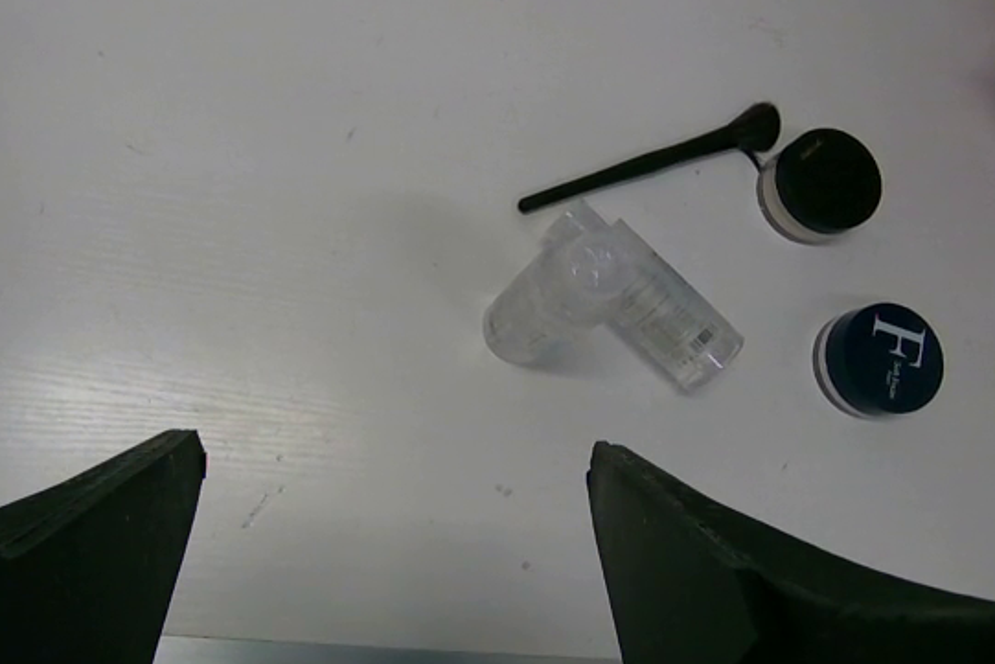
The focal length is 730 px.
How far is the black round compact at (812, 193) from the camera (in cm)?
41.4
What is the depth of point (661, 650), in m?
0.11
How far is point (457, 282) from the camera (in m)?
0.40
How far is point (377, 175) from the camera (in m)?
0.40
